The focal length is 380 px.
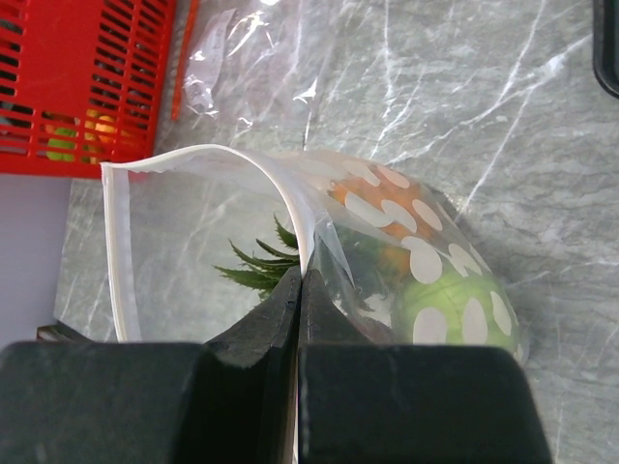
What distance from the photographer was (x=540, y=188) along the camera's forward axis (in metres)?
0.308

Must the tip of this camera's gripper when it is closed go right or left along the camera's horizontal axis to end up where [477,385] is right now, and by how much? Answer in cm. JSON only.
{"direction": "right", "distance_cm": 1.9}

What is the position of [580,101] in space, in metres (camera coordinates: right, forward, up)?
(0.208, 0.296, 0.102)

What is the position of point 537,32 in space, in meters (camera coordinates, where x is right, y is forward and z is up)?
(0.185, 0.315, 0.165)

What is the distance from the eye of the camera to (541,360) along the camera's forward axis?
0.301 metres

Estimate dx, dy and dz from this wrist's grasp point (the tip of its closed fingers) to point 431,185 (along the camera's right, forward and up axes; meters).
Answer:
(0.113, 0.205, 0.060)

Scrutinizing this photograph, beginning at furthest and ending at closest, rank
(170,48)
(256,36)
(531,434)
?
1. (170,48)
2. (256,36)
3. (531,434)

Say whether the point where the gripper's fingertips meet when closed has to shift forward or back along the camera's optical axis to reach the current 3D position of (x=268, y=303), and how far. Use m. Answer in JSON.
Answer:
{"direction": "back", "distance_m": 0.043}

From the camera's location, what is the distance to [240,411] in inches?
2.04

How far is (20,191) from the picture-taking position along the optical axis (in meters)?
0.655

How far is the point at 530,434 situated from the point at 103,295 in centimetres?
70.7

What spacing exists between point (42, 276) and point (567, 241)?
829 mm

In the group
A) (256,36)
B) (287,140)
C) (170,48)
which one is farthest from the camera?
(170,48)

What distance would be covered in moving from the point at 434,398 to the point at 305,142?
16.36 inches

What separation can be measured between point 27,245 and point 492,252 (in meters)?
0.761

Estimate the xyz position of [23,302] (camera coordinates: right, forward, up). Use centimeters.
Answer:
(-54.1, 69.5, -13.3)

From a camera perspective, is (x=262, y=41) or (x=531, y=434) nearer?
(x=531, y=434)

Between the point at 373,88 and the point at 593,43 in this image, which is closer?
the point at 593,43

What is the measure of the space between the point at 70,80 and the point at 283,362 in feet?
1.744

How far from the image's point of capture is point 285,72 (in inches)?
17.67

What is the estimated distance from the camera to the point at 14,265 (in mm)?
670

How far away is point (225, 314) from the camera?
470 millimetres

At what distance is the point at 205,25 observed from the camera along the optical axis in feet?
1.716

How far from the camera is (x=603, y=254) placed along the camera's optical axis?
0.284 meters

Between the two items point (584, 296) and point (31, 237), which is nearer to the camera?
point (584, 296)

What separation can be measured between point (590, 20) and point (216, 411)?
38.7 cm

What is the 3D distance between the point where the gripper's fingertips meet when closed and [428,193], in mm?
228
